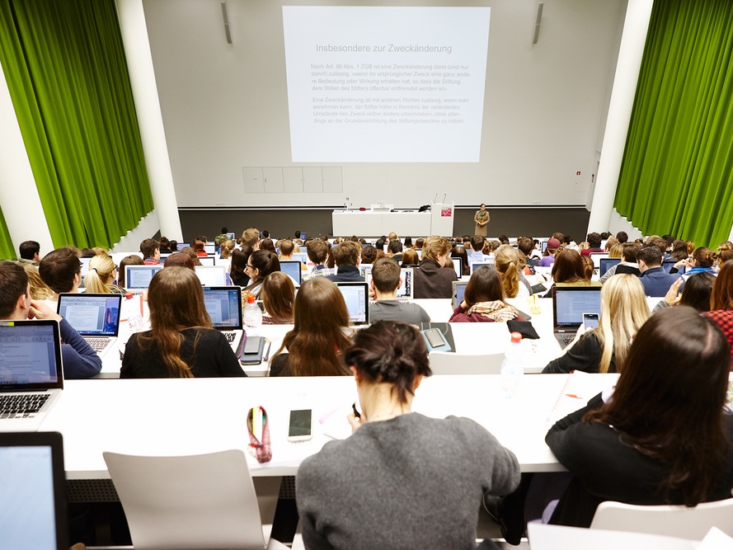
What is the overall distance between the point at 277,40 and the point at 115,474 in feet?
37.0

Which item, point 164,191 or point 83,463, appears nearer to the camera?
point 83,463

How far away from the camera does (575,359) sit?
7.72 feet

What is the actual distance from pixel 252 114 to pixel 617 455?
38.4 ft

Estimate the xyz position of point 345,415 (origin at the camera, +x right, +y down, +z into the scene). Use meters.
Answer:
(-0.08, 0.56, 1.87)

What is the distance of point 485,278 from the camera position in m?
3.25

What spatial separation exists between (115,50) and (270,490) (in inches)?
416

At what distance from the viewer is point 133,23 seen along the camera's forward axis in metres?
7.75

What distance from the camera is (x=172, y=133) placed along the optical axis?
38.9ft

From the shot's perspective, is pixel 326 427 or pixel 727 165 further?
pixel 727 165

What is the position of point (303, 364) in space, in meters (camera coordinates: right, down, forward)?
(-0.31, 0.43, 2.27)

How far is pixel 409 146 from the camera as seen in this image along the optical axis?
11.7 meters

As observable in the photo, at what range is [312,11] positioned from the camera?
10.5 m

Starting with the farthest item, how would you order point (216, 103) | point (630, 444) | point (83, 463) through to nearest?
point (216, 103)
point (83, 463)
point (630, 444)

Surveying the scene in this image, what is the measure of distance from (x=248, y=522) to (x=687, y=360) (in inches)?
56.8

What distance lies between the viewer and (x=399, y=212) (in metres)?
10.6

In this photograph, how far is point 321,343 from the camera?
2.25 m

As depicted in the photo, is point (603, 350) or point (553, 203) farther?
point (553, 203)

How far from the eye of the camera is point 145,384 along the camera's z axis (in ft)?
7.04

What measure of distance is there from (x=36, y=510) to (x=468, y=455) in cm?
101

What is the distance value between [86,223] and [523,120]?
982cm

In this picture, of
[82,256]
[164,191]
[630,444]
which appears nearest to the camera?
[630,444]

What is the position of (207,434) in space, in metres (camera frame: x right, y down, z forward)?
(-0.60, 0.61, 1.80)
